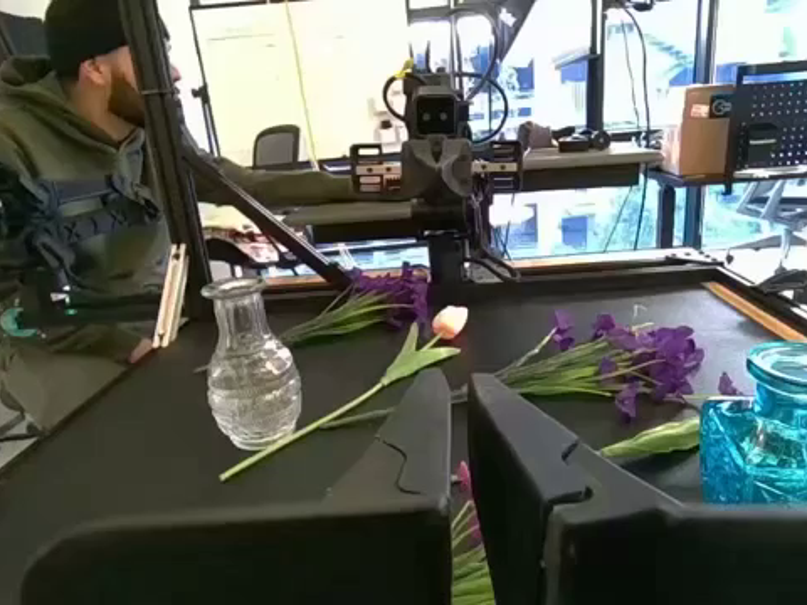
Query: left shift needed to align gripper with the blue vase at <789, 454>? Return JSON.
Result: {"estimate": false}
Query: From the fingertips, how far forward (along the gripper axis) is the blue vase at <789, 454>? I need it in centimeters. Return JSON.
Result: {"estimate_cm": 10.1}
